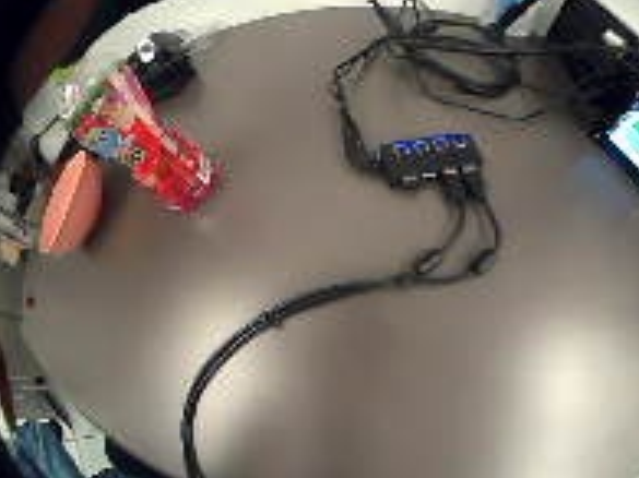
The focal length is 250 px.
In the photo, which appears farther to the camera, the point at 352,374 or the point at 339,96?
the point at 339,96

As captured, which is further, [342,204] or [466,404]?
[342,204]

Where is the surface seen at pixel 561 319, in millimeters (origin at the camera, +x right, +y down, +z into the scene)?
(197, 61, 131)

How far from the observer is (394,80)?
275mm

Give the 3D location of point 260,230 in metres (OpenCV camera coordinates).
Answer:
(-0.056, -0.008, 0.240)

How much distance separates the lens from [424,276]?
0.18 meters

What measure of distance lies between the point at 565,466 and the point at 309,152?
396 millimetres

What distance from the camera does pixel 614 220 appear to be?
0.452ft

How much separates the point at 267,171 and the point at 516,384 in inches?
12.01

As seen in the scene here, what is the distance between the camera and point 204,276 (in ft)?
0.80

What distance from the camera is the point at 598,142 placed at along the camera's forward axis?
0.17m

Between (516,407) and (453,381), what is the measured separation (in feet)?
0.20

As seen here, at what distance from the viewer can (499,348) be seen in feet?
0.47

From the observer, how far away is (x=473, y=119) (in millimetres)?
226

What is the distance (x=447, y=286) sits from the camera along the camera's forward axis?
0.567ft

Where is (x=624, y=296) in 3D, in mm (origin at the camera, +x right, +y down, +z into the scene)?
(283, 41, 111)

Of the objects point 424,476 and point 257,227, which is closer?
point 424,476

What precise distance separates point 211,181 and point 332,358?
214 mm

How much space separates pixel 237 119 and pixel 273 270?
8.59 inches

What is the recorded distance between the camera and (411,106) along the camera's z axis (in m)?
0.25

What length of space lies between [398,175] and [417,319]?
0.12m
